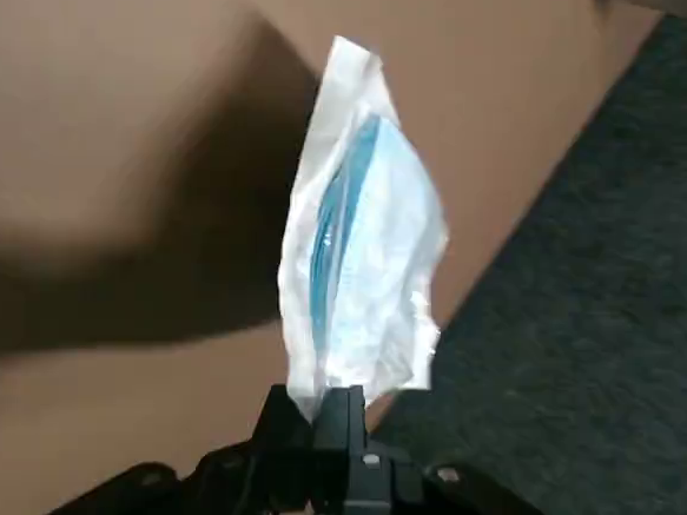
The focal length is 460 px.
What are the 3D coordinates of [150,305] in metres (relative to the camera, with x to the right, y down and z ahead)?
(-0.083, 0.021, 0.195)

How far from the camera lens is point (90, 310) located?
174 millimetres

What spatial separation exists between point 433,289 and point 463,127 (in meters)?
0.193

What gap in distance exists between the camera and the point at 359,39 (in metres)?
0.197

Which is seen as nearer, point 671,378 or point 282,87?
point 282,87

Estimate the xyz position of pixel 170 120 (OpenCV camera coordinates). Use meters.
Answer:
(-0.059, -0.046, 0.155)

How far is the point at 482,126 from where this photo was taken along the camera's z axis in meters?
0.332

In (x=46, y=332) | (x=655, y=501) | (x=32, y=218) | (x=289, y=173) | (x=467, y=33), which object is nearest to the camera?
(x=32, y=218)

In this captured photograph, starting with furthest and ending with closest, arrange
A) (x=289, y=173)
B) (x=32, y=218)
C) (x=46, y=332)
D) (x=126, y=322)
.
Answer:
(x=289, y=173) → (x=126, y=322) → (x=46, y=332) → (x=32, y=218)

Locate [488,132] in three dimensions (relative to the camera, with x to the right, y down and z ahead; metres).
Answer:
(0.109, -0.094, 0.344)

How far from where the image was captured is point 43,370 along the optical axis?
173 millimetres

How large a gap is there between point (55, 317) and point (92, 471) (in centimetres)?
11.2

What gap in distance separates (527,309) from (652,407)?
0.166m

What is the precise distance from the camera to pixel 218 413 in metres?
0.288

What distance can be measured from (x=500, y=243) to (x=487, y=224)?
3.81 inches

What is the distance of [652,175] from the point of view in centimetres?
51.5

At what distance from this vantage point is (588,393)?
1.713ft

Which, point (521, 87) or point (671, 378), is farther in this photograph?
point (671, 378)

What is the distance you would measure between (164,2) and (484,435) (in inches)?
22.79

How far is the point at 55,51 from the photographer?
0.397 feet

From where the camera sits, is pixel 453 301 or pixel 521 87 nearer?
pixel 521 87

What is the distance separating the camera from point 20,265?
14.5 centimetres

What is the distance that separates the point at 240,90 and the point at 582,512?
0.582m
